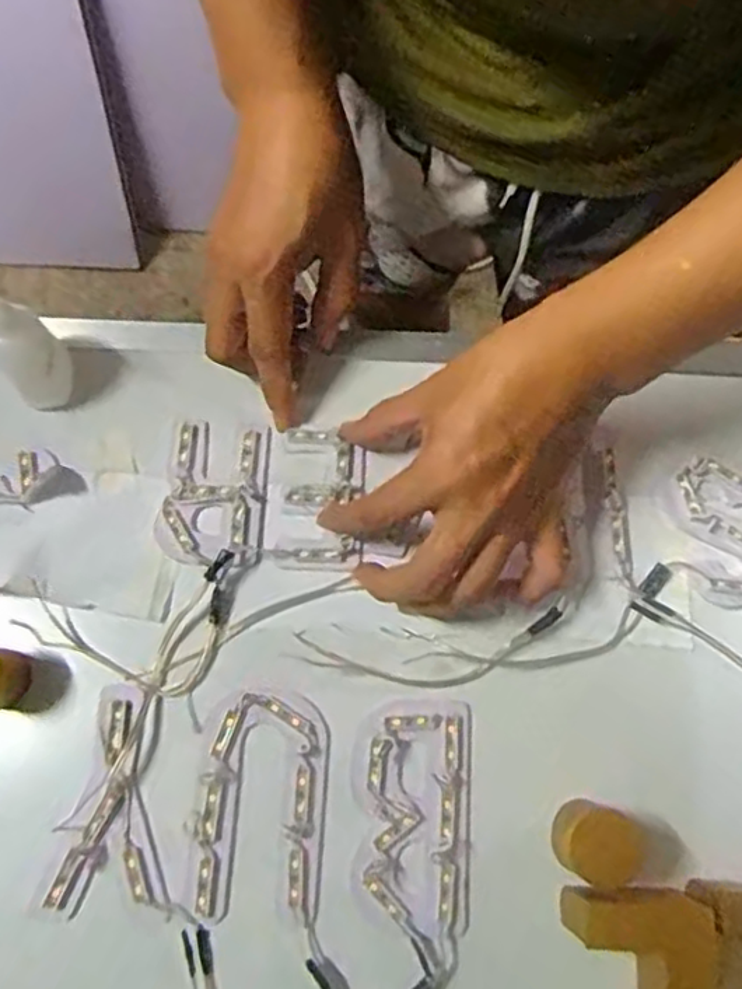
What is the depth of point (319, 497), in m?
0.429
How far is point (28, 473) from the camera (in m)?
0.439
